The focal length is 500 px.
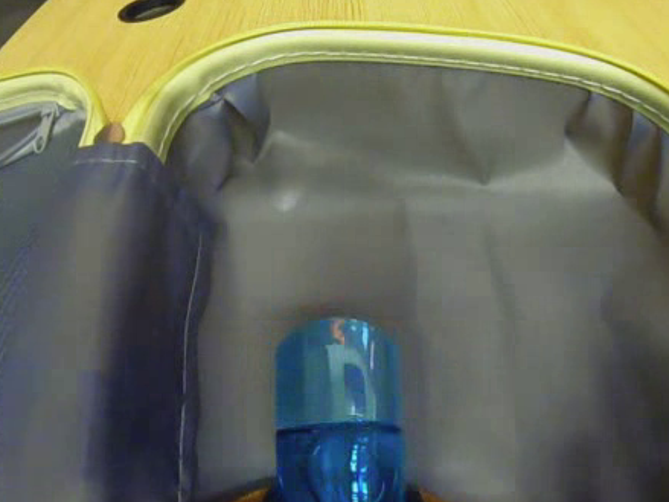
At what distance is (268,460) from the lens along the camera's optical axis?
15.0cm

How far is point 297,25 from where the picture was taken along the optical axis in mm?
176

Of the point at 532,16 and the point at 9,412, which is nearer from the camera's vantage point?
the point at 9,412

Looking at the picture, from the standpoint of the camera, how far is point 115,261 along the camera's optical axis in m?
0.13

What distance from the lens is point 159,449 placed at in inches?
4.75

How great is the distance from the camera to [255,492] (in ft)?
0.43

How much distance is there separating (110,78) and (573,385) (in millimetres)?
338

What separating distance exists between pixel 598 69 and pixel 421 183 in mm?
99

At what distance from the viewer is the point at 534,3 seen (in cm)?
33.7

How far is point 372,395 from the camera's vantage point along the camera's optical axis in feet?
0.45

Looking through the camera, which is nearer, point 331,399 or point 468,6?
point 331,399

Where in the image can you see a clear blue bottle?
(340,452)

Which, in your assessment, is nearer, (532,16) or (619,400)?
(619,400)

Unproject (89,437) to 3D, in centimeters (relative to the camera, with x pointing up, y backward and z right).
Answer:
(-4.8, -9.7, -5.9)

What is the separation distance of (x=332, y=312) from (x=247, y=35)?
12.8 centimetres

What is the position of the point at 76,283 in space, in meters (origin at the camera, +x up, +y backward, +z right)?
(-0.008, -0.119, -0.070)

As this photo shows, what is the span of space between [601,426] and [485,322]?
0.217 ft

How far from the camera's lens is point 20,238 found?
166 mm
